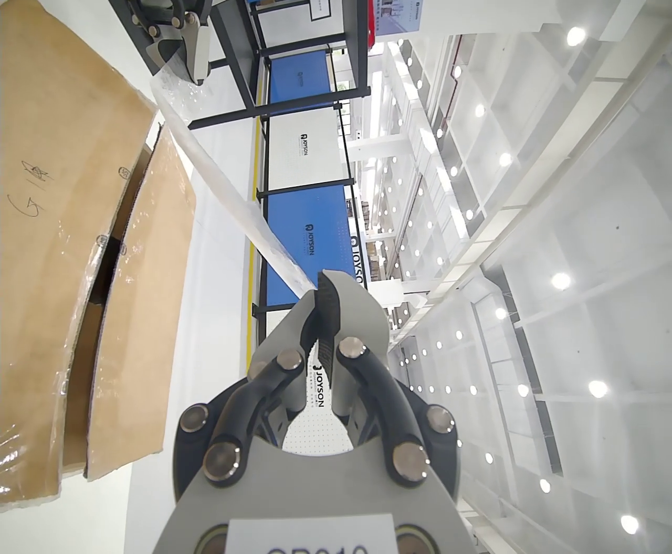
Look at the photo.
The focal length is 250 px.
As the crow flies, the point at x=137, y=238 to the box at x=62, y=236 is 0.061 metres.
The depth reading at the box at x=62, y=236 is 0.162 metres.
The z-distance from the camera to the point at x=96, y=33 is 0.371 metres.
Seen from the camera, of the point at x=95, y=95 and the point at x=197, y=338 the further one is the point at x=197, y=338.
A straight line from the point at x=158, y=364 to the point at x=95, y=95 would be 0.246 metres long.
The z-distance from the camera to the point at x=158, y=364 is 0.253 metres.
